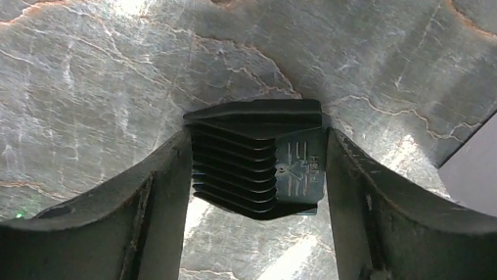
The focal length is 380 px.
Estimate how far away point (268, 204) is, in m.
0.14
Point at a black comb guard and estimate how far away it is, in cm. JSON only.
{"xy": [259, 150], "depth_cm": 13.7}
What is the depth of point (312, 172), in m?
0.14
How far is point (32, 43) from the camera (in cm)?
13.4
